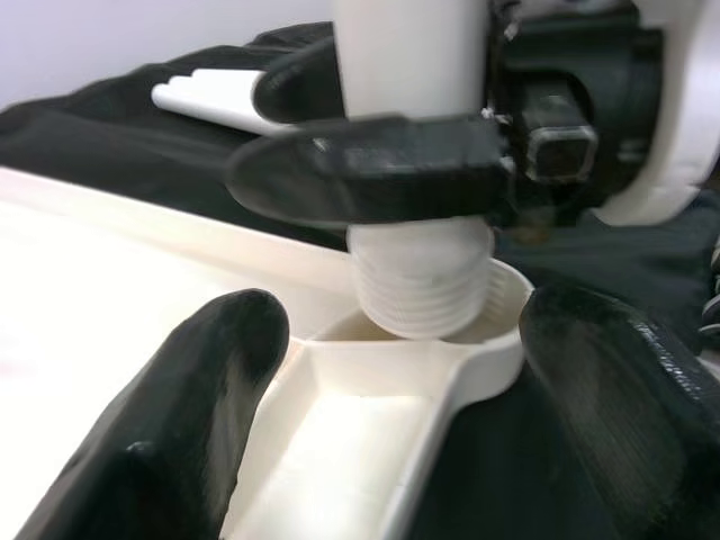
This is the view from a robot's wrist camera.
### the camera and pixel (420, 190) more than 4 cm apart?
yep

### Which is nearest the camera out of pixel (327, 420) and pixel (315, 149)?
pixel (315, 149)

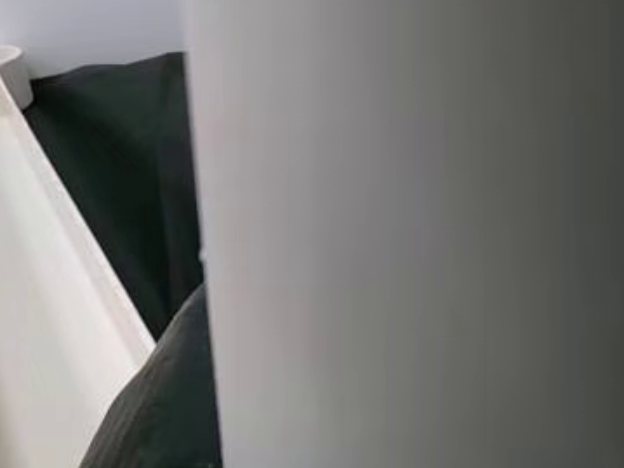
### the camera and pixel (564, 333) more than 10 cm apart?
nope

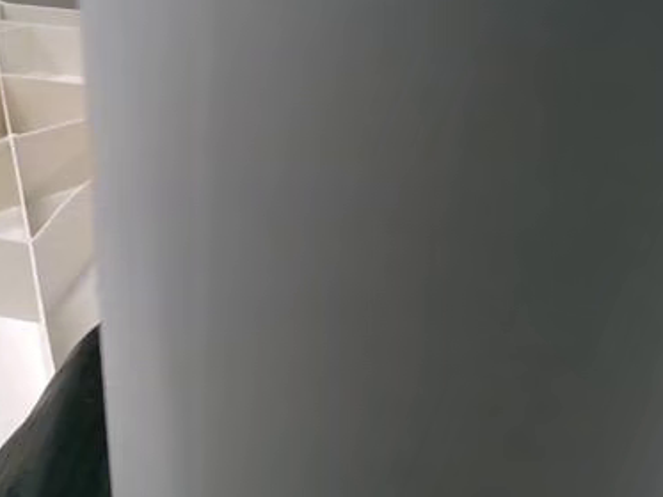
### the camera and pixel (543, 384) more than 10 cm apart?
nope

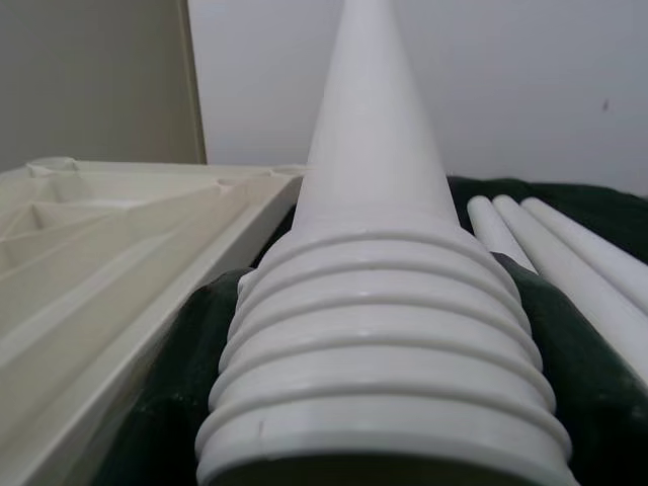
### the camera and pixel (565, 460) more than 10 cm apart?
nope

